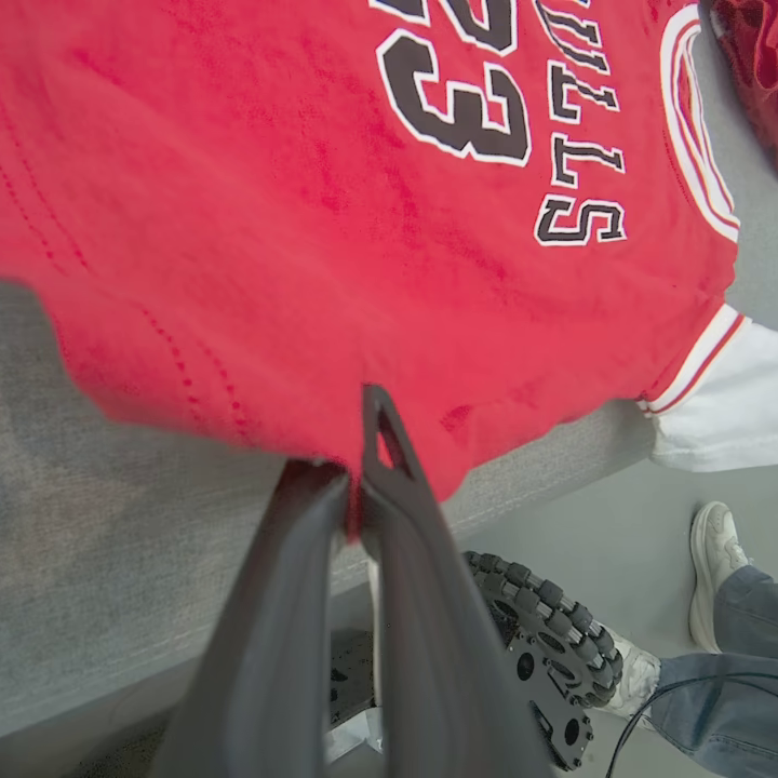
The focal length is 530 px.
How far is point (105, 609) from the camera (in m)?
0.140
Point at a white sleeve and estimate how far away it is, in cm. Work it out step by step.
Position in the image: (750, 412)
Endpoints: (741, 316), (763, 464)
Span in pixels = sqrt((763 - 741)**2 + (464 - 316)**2) = 150 px
Real span ~ 8.2 cm
Distance = focal length * real span / span in pixels = 530 * 8.2 / 150 = 29.0 cm
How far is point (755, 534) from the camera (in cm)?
101.6
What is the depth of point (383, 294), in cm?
17.8
